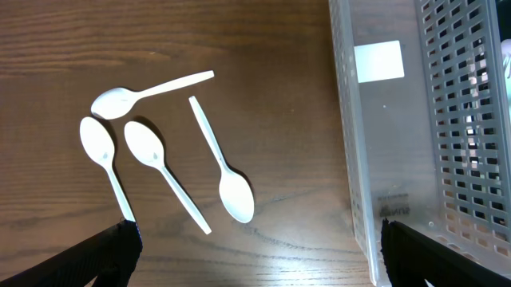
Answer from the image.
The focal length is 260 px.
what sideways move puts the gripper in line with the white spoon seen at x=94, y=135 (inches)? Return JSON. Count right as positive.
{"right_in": -8.1}
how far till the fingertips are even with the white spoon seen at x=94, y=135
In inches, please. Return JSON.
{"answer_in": 8.9}
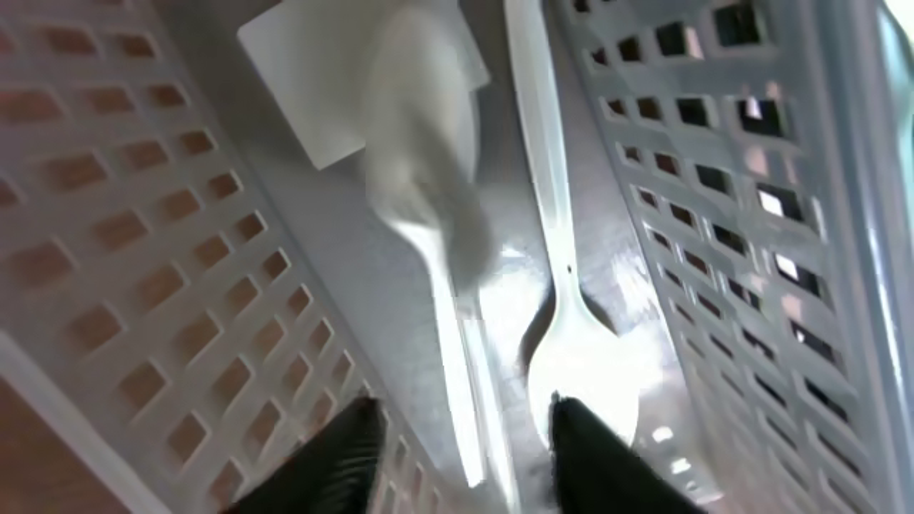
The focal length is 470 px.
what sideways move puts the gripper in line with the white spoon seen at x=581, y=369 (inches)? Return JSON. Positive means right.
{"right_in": 1.8}
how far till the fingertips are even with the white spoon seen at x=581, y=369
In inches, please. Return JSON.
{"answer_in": 2.5}
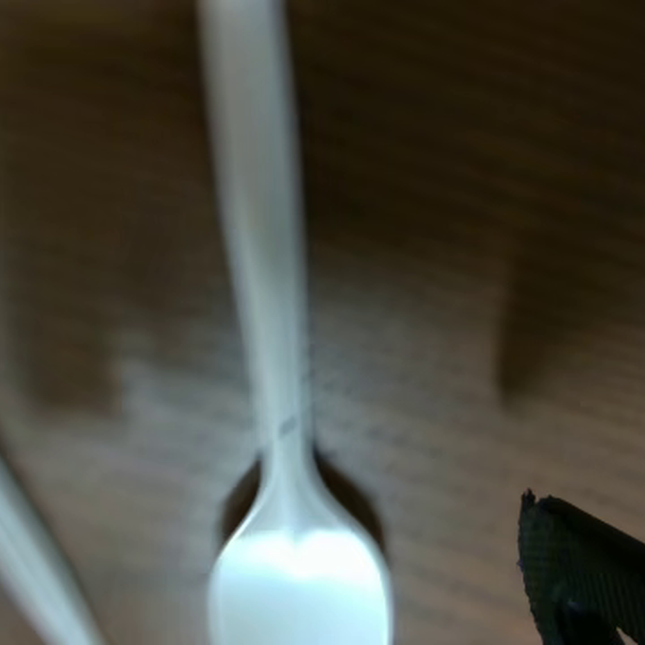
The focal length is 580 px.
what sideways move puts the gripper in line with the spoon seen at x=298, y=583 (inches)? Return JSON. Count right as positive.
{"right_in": 0.5}
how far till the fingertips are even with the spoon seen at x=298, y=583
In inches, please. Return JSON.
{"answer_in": 0.6}
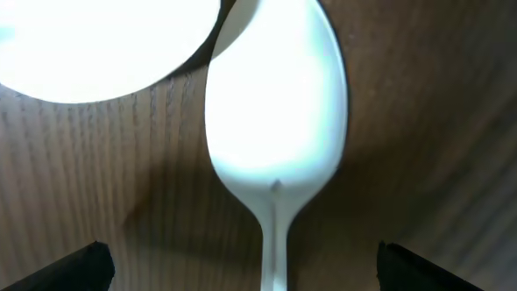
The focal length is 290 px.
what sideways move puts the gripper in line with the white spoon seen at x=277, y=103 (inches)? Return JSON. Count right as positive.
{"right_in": 0.4}
